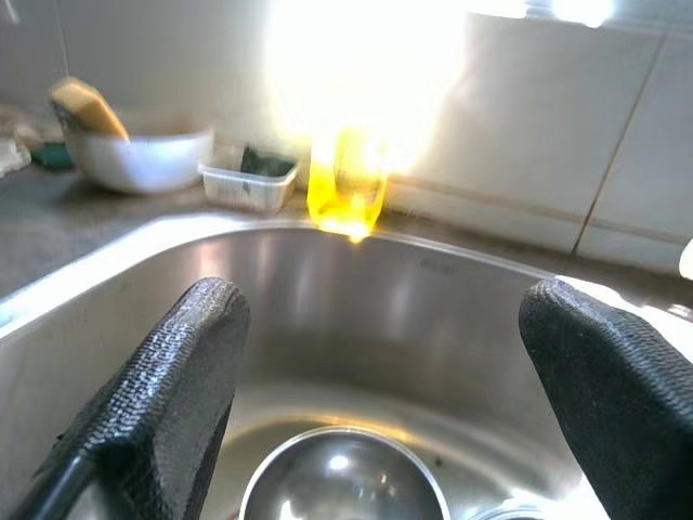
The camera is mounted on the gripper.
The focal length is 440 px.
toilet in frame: False.
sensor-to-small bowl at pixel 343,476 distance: 36 cm.
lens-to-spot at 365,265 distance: 41 cm.
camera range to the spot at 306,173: 44 cm.
